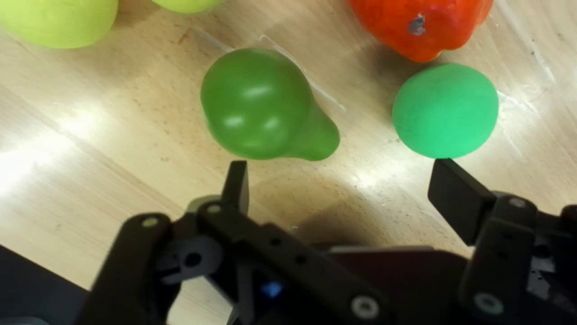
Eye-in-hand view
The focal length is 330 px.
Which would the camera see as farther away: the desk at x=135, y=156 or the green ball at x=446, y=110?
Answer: Farther: the desk
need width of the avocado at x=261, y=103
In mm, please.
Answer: About 71 mm, judging by the image.
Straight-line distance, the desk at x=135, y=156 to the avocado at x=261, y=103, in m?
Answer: 0.122 m
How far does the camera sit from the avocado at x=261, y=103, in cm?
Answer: The camera is 18.1 cm from the avocado at x=261, y=103.
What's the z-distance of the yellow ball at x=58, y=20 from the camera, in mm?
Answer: Maybe 169 mm.
